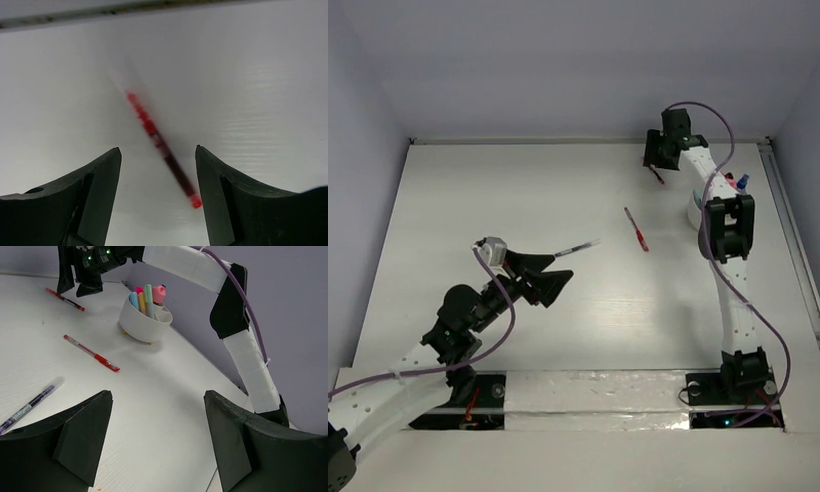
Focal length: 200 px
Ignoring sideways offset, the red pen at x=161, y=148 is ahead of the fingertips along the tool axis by 0.7 inches.
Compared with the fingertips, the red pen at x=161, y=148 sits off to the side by 0.1 inches to the right.
